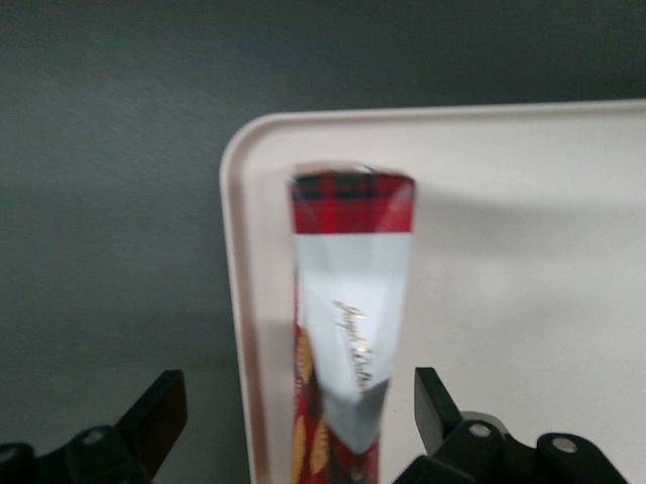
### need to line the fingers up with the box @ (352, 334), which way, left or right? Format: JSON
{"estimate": "right"}

